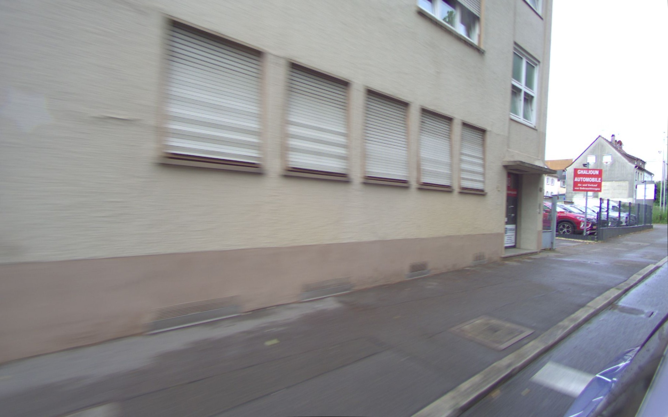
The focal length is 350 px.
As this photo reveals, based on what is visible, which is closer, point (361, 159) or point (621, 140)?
point (361, 159)

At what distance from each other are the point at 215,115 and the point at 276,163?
3.02 ft

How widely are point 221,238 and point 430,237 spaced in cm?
413

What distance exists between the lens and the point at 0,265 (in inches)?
109

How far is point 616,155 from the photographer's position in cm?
5480

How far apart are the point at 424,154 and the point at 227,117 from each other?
3.78 metres

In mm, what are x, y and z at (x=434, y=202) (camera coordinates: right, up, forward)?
(2015, 41, 6659)

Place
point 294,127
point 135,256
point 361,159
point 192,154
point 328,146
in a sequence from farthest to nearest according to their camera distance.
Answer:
point 361,159 > point 328,146 > point 294,127 > point 192,154 > point 135,256

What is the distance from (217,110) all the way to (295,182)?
1298mm

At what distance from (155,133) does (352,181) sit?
109 inches

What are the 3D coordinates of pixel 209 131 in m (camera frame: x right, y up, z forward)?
(-1.32, 0.78, 3.81)

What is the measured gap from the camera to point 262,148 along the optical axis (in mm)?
4243

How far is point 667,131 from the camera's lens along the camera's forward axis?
118 feet

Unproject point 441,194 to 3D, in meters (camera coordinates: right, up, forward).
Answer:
(2.20, 0.19, 6.81)

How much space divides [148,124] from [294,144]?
1.73 metres

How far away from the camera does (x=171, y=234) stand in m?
3.62

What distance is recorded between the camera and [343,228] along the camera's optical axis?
5.17 metres

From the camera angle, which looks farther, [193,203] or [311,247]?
[311,247]

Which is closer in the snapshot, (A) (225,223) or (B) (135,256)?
(B) (135,256)

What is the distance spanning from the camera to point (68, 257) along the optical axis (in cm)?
305

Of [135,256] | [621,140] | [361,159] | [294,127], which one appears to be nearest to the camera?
[135,256]

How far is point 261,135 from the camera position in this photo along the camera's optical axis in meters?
4.23

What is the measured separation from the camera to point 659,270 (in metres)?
8.38
